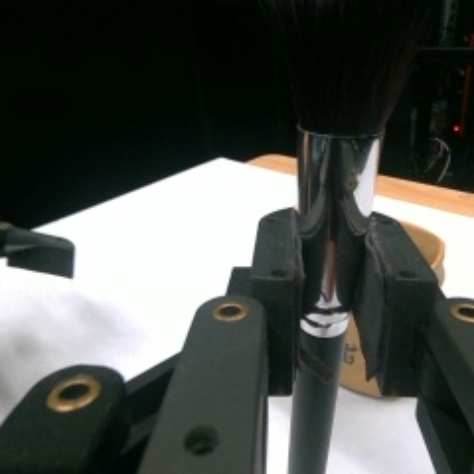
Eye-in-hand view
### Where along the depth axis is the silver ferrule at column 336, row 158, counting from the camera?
3.3 inches

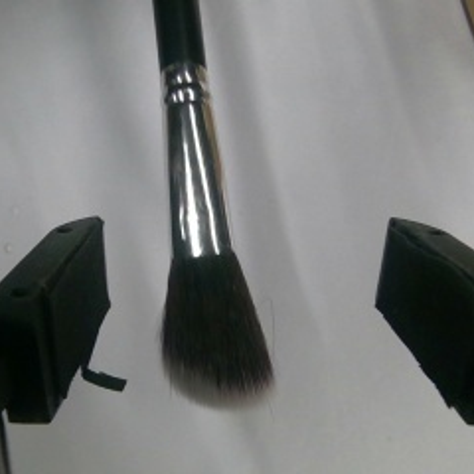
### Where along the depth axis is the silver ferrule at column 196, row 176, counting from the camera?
3.6 inches

